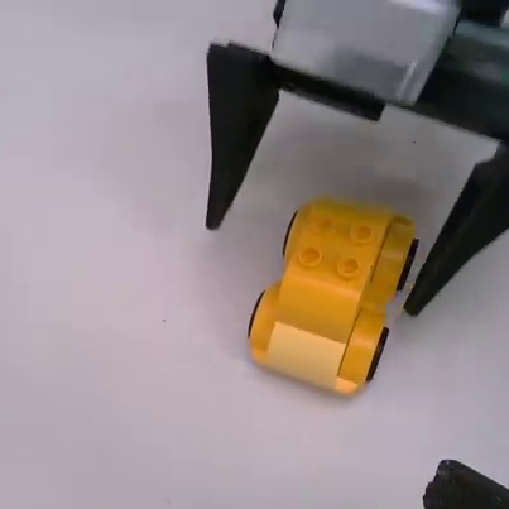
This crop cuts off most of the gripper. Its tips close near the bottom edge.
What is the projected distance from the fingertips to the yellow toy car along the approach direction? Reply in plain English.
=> Around 0.114 meters to go.
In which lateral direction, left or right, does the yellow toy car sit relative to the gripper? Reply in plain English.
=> I'd say right.
